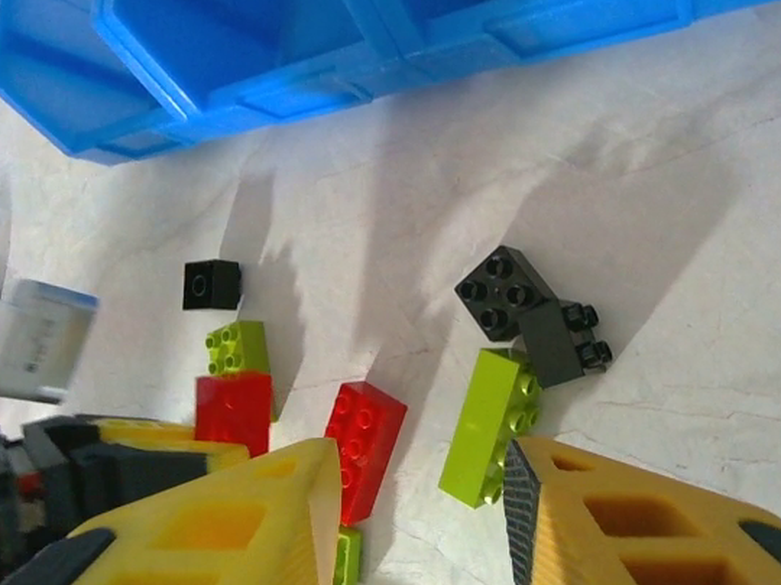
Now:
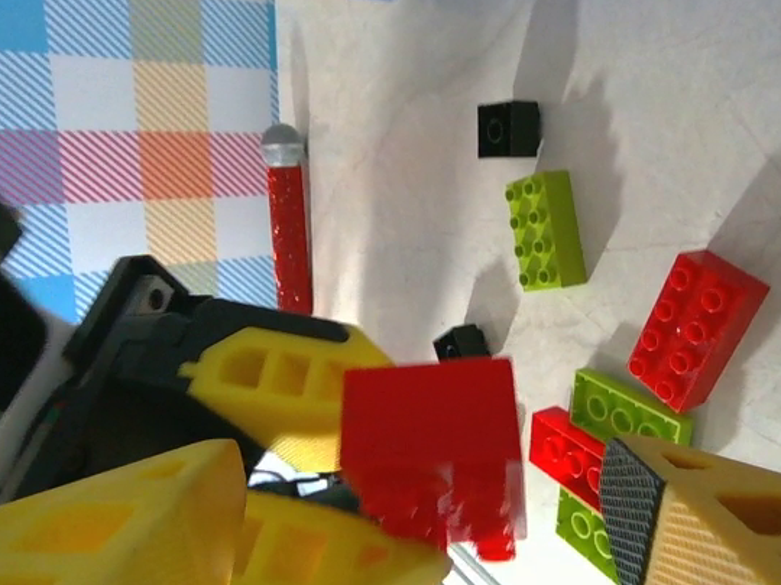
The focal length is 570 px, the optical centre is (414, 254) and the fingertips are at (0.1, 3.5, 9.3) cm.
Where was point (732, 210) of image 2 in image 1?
[380, 348]
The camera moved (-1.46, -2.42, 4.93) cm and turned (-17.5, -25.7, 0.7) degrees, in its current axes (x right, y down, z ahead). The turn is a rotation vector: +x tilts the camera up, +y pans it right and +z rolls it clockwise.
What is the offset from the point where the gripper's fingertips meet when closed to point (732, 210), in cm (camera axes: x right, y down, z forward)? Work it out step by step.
Match in image 1: (380, 348)
Lens distortion: small
Without the rotation = (380, 348) rotated by (17.5, 25.7, -0.7) degrees = (650, 169)
Disparity in x = 650 - 732 = -82 px
Pixels from centre = 650 - 414 = 236 px
Depth = (focal length * move right - pixels from centre * move ahead) / disparity = (570 * (-1.46) - 236 * 4.93) / (-82) = (-832.2 - 1163.48) / (-82) = -1995.68 / (-82) = 24.3 cm
Right of the camera = (x - centre x) * depth / focal length = (732 - 414) * 24.3 / 570 = 13.6 cm
Down from the camera = (y - centre y) * depth / focal length = (210 - 254) * 24.3 / 570 = -1.9 cm
Offset = (right, down, depth) - fingertips = (13.6, -1.9, 24.3) - (0.1, 3.5, 9.3) = (13.5, -5.4, 15.0) cm
Between the fingers? no
